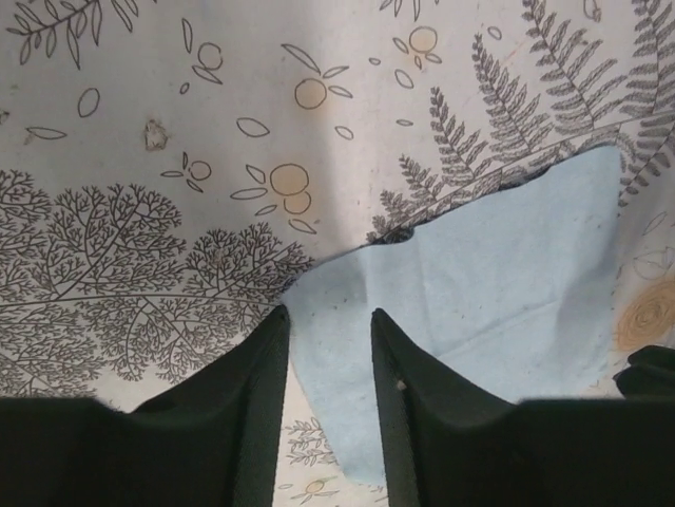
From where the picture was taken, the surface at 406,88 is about 127 mm away.
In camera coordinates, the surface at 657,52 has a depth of 146 mm.
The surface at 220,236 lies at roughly 131 mm from the camera.
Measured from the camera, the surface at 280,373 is 106 mm away.
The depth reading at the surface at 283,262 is 142 mm.
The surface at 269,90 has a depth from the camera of 116 mm.
